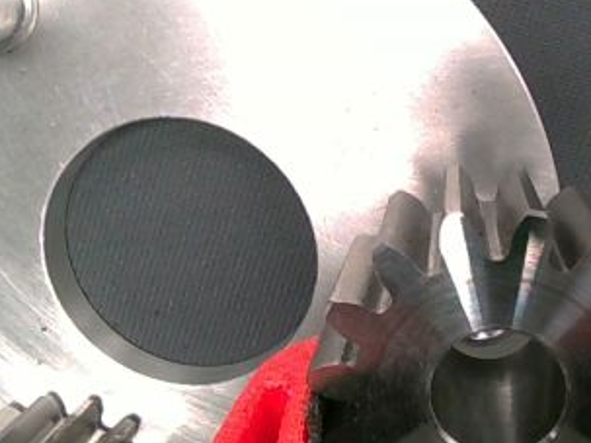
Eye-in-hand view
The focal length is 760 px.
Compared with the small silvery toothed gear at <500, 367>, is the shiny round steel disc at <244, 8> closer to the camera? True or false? False.
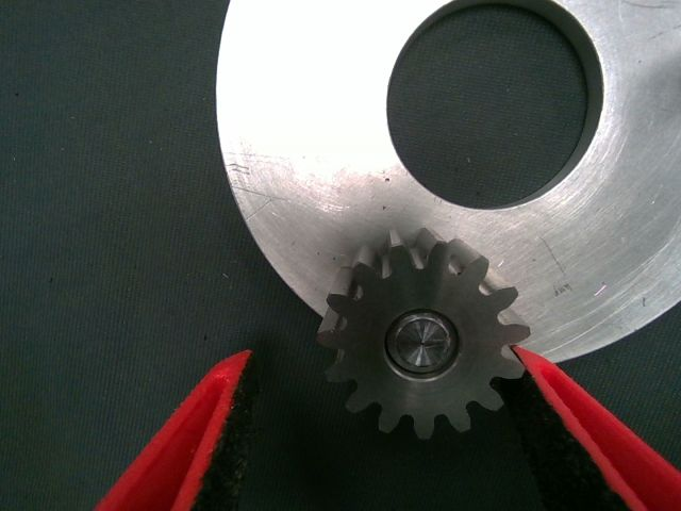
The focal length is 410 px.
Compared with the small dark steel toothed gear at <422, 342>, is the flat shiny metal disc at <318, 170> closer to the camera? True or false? False.
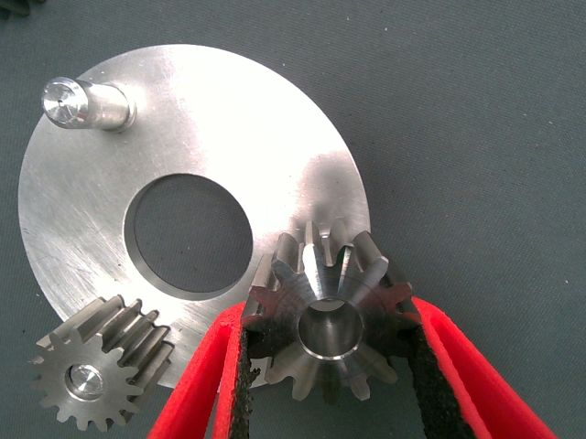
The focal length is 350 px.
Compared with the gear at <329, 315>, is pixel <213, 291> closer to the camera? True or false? False.
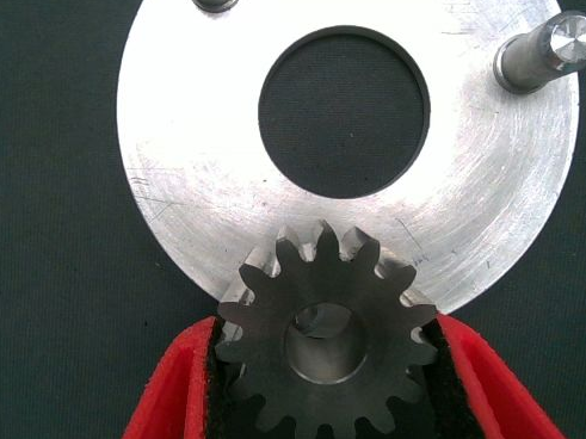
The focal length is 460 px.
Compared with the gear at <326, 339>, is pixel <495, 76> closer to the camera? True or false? False.
